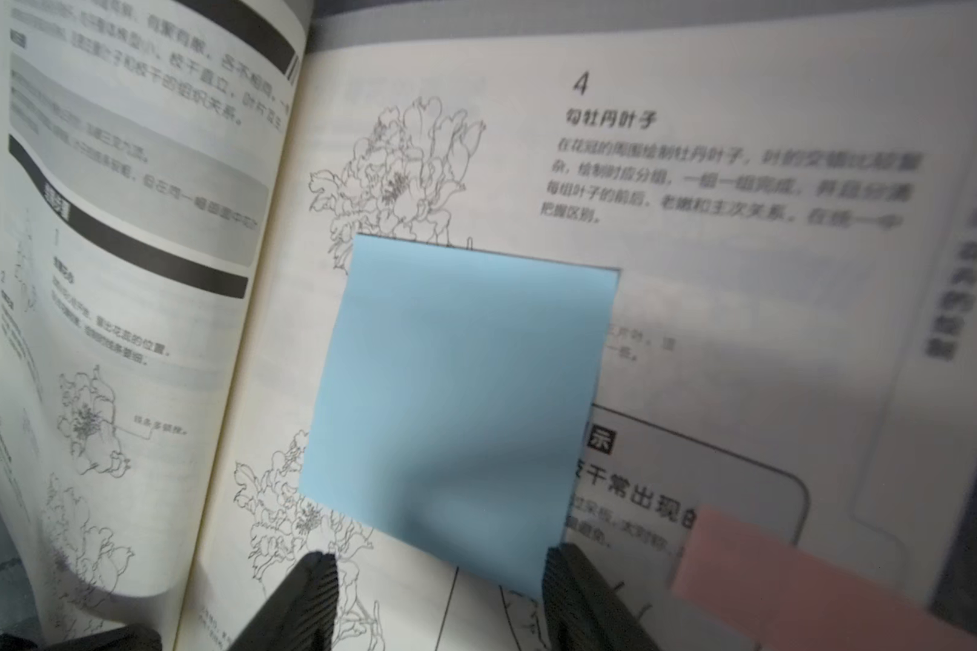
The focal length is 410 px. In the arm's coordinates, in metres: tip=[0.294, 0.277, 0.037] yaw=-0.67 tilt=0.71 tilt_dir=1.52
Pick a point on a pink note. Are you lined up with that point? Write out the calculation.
Pink note: pixel (813, 602)
Going straight down, the gripper lands at: (467, 562)
Offset right in the image ≈ 0.071 m
Offset up in the image ≈ 0.005 m, ignoring height (the point only appears below the landing spot because of the viewpoint)
Image right, in the arm's axes = (cos(yaw), sin(yaw)) = (cos(-0.67), sin(-0.67)) = (0.784, -0.621)
Image up, in the arm's axes = (-sin(yaw), cos(yaw)) = (0.621, 0.784)
Move = offset right · image right + offset up · image up = 0.071 · (0.784, -0.621) + 0.005 · (0.621, 0.784) = (0.059, -0.040) m
Goal = tip + move = (0.294, 0.277) + (0.059, -0.040) = (0.353, 0.237) m
Distance to move = √(0.059² + (-0.040)²) = 0.071 m
Lined up (within 0.02 m)? 0.071 ≥ 0.02, so no
